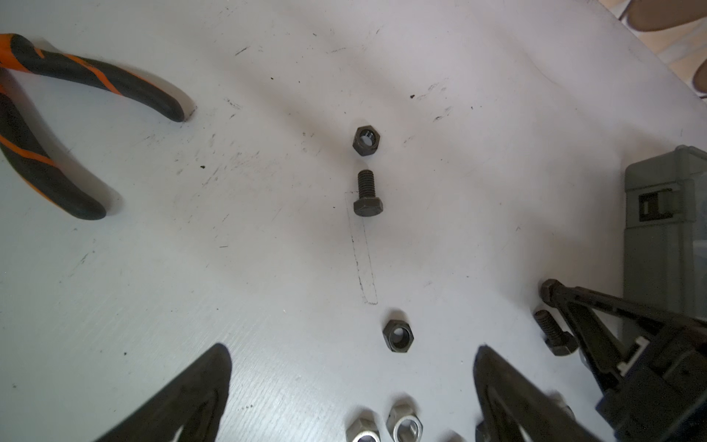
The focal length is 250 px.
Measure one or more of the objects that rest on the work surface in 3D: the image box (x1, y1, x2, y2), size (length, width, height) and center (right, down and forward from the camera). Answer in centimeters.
black bolt: [354, 169, 383, 217]; [3.4, 2.1, 2.2]; [1.0, -2.1, 20.1] cm

